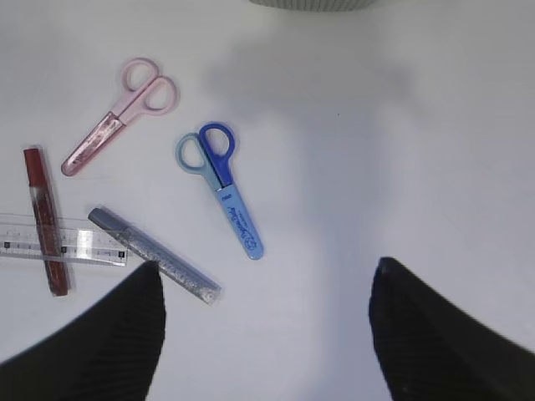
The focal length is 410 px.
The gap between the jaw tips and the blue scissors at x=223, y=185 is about 23 centimetres.
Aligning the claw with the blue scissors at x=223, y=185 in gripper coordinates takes 3 centimetres left and 7 centimetres down.
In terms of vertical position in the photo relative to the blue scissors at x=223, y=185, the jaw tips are further down.
